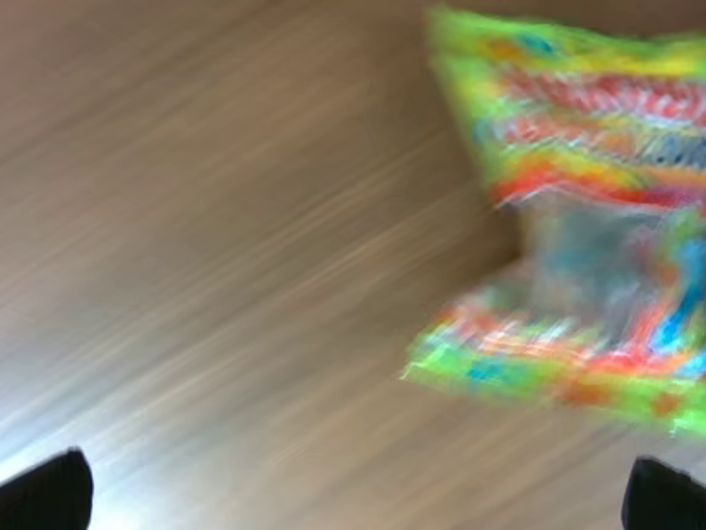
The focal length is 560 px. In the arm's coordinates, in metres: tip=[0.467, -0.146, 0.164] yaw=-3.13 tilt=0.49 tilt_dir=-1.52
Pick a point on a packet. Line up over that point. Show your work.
Packet: at (611, 120)
Spot straight below the gripper: (366, 370)
Gap right in the image ≈ 0.109 m
Gap up in the image ≈ 0.115 m
Image right, in the arm's axes = (cos(yaw), sin(yaw)) = (cos(-3.13), sin(-3.13)) = (-1.000, -0.012)
Image up, in the arm's axes = (-sin(yaw), cos(yaw)) = (0.012, -1.000)
Move = gap right × image right + gap up × image up = 0.109 × (-1.000, -0.012) + 0.115 × (0.012, -1.000) = (-0.108, -0.116) m
Target = tip + move = (0.467, -0.146) + (-0.108, -0.116) = (0.359, -0.262) m
Distance to move = √((-0.108)² + (-0.116)²) = 0.158 m
Already lined up (within 0.02 m)? 0.158 ≥ 0.02, so no
